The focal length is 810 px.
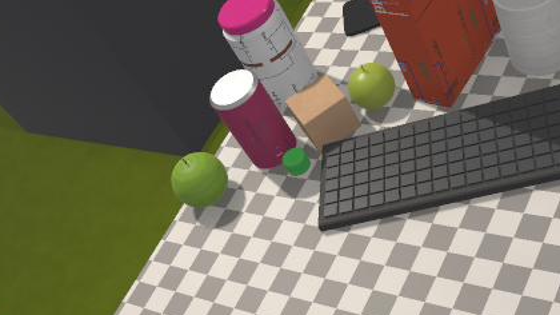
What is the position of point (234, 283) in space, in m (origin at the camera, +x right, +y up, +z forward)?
(-0.055, -0.149, 0.962)

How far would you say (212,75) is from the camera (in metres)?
2.44

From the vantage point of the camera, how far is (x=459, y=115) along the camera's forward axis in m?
0.95

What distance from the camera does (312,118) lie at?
1.00 m

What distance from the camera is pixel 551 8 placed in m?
0.89

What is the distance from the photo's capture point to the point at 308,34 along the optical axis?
3.990 ft

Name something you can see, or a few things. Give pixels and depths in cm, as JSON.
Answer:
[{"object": "keyboard", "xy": [450, 158], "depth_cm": 91.8}, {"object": "jar", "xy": [267, 43], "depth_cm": 104.7}]

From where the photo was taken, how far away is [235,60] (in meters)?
2.51

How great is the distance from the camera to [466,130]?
93.5cm

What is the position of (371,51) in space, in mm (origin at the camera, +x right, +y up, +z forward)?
(126, 145, 1128)

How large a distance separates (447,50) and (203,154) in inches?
12.97

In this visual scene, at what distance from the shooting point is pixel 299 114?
1.02 metres
